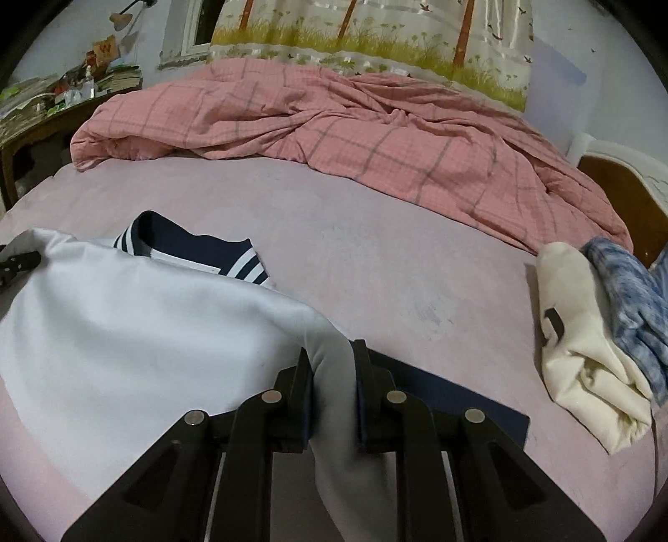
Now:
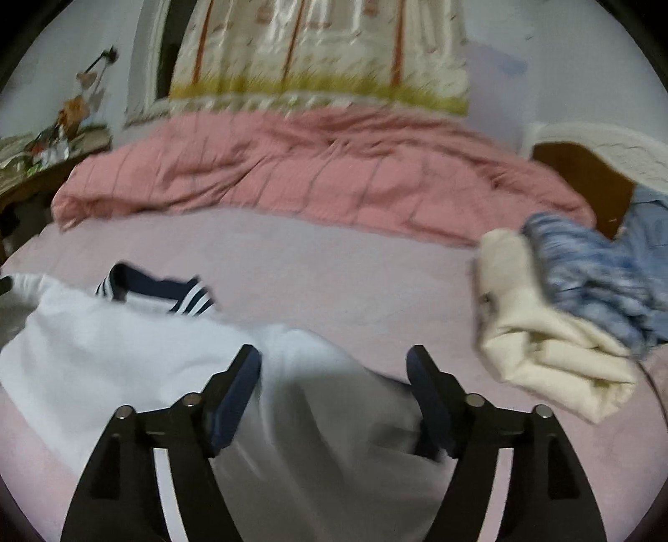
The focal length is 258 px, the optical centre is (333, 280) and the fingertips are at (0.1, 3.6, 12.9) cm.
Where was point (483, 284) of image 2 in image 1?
[547, 297]
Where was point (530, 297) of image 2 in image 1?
[596, 325]
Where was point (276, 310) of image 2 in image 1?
[340, 290]
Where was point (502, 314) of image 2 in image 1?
[571, 337]
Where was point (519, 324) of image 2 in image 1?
[584, 351]
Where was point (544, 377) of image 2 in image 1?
[587, 403]
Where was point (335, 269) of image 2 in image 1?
[403, 251]
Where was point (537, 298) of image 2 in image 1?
[602, 328]
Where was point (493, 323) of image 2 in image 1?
[563, 344]
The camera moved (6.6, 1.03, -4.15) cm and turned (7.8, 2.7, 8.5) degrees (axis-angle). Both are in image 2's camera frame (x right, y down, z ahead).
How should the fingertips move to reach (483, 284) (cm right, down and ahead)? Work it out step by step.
Same point in image 1: (547, 297)
Lens distortion: too large to triangulate
Estimated depth ≈ 30.0 cm
Right of the camera ≈ 19.9 cm
Down from the camera ≈ 0.5 cm
From the fingertips = (right, down, depth) - fingertips = (19.9, 0.5, 30.0) - (0.1, 3.6, 12.9) = (19.8, -3.1, 17.1) cm
Would the fingertips close on that exact spot? no
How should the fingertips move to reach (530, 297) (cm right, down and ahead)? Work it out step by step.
Same point in image 1: (596, 325)
Lens distortion: too large to triangulate
Estimated depth ≈ 19.8 cm
Right of the camera ≈ 19.3 cm
Down from the camera ≈ 1.6 cm
From the fingertips = (right, down, depth) - fingertips = (19.3, 1.6, 19.8) - (0.1, 3.6, 12.9) = (19.2, -2.0, 6.9) cm
Would the fingertips close on that exact spot? no
